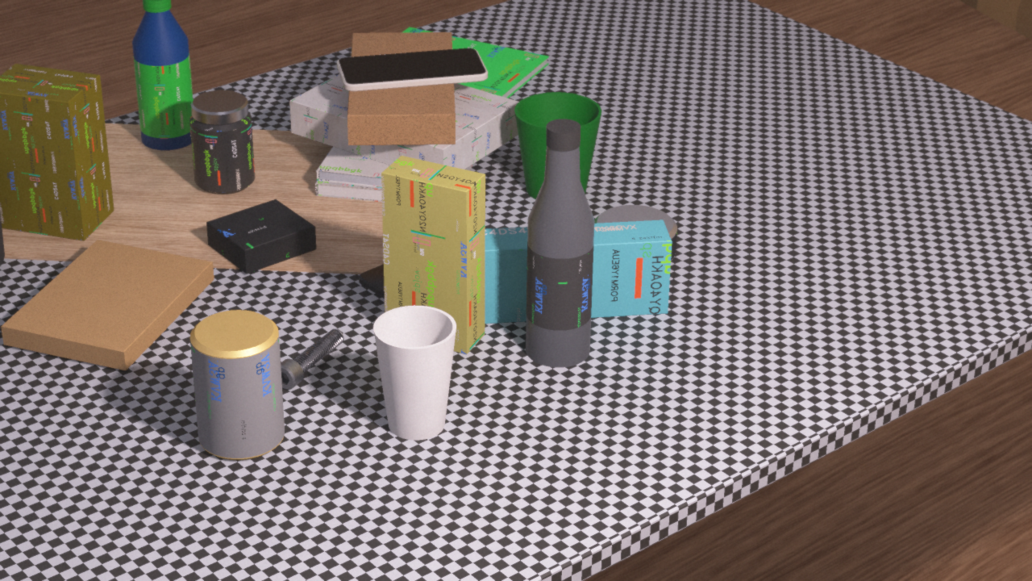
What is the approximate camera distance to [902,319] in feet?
6.187

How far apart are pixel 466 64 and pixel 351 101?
5.60 inches

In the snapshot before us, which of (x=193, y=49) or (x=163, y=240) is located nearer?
(x=163, y=240)

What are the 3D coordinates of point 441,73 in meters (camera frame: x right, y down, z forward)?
(-0.079, -0.231, 2.092)

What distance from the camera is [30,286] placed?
6.308 feet

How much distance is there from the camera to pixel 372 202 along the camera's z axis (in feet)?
6.811

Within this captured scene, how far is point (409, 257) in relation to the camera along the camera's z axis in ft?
5.898

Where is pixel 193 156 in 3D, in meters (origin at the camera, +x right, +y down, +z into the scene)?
(-0.342, -0.141, 2.080)

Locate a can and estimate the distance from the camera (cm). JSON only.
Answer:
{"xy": [238, 384], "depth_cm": 163.1}

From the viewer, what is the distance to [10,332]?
181.2 cm

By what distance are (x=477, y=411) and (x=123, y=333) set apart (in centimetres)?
33.9

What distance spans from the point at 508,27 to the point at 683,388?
2.777 ft

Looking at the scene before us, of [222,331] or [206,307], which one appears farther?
[206,307]

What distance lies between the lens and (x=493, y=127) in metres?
2.104

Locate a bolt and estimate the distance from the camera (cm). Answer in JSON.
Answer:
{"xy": [309, 358], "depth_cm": 178.3}

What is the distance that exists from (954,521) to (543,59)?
3.127 ft

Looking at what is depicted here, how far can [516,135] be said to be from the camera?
7.054ft

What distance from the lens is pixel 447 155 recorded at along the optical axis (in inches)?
80.48

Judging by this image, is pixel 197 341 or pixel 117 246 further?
pixel 117 246
